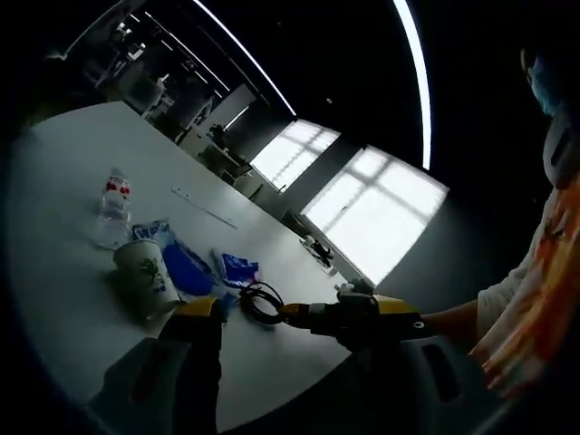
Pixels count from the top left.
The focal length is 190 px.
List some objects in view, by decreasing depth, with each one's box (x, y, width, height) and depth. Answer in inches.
- blue plastic packet: [211, 249, 48, 39]; 16.1 in
- black cable: [239, 281, 46, 44]; 14.2 in
- blue plastic packet: [133, 219, 85, 76]; 10.9 in
- white paper cup: [113, 240, 66, 80]; 5.8 in

